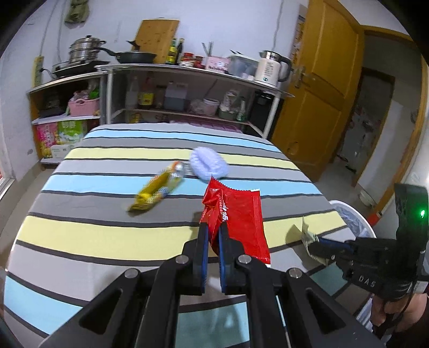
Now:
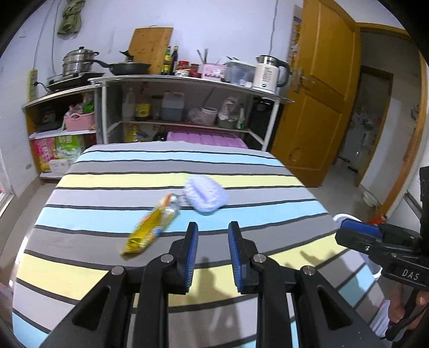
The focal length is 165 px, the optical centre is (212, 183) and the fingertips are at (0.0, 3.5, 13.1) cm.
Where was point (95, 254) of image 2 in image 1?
[103, 212]
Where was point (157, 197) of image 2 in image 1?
[164, 165]
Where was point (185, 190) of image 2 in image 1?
[189, 161]
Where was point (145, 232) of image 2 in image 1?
[153, 190]
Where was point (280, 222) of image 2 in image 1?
[277, 195]
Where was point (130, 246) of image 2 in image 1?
[138, 201]
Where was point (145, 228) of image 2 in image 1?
[152, 187]
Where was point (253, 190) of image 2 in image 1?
[252, 168]
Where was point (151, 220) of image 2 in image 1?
[159, 181]
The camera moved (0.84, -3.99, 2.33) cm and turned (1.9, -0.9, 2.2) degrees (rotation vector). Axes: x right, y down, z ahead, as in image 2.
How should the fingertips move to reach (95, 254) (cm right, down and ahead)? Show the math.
Match in image 1: (103, 212)
Lens distortion: too large to triangulate
Depth: about 15.3 cm
Right of the camera: about -14.5 cm
Down from the camera: about 8.7 cm
Offset = (right, down, depth) - fingertips = (-14.5, 8.7, 15.3) - (0.0, 3.5, 13.1) = (-14.5, 5.2, 2.2) cm
Is that point where the fingertips would close? no
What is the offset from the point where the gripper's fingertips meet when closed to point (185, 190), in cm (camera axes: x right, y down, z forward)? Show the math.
Match in image 1: (189, 161)
Lens distortion: small
With the camera's turn undone = (189, 161) rotated by (-1.9, 0.9, -2.2) degrees = (191, 167)
Parallax in y = 167 - 190 = -23 px
Pixels from centre = 167 - 183 = -16 px
Depth = (focal length * move down - pixels from centre * move ahead) / parallax = (165 * (-3.99) - (-16) * 2.33) / (-23) = (-658.35 - (-37.28)) / (-23) = -621.07 / (-23) = 27.0 cm
Right of the camera = (x - centre x) * depth / focal length = (185 - 212) * 27.0 / 165 = -4.4 cm
Down from the camera = (y - centre y) * depth / focal length = (190 - 183) * 27.0 / 165 = 1.1 cm
Offset = (right, down, depth) - fingertips = (-4.4, 1.1, 27.0) - (0.0, 3.5, 13.1) = (-4.4, -2.4, 13.9) cm
Is that point where the fingertips would close? no
